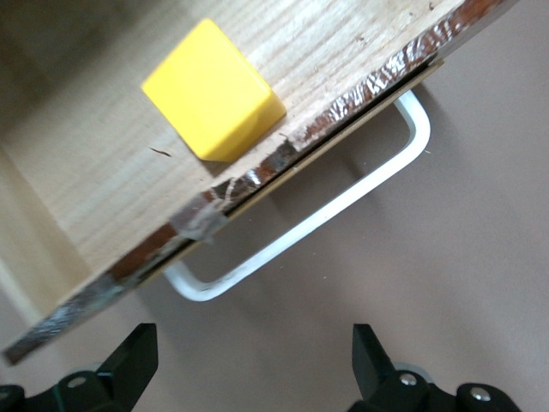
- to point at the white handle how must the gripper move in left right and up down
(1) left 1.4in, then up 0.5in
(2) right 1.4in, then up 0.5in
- 1
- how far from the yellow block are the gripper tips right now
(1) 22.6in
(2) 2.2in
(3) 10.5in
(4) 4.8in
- 4
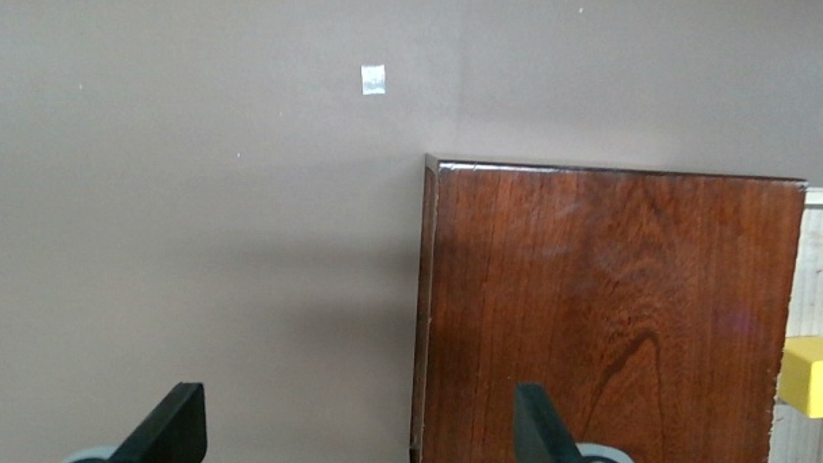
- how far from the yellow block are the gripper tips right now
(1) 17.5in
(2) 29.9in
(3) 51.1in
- 1
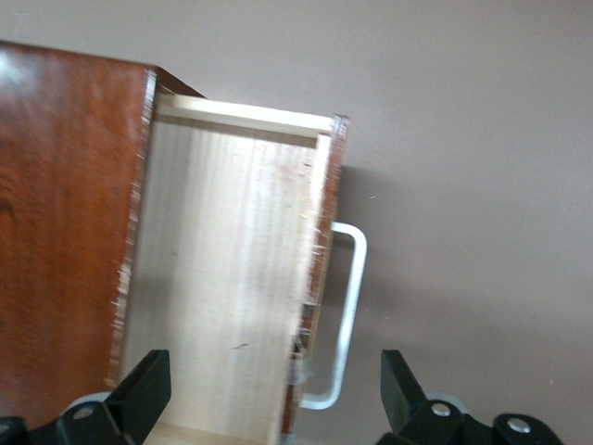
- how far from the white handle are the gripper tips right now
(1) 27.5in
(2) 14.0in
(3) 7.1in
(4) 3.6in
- 3
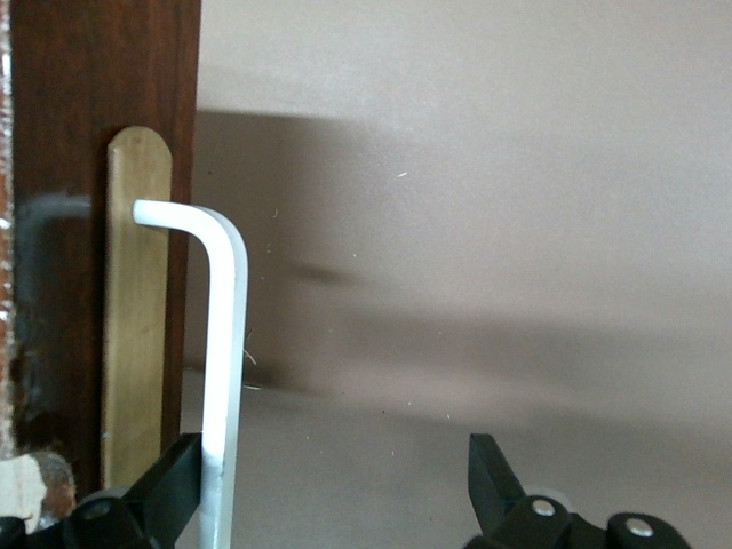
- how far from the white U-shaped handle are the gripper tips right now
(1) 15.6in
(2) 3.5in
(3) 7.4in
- 2
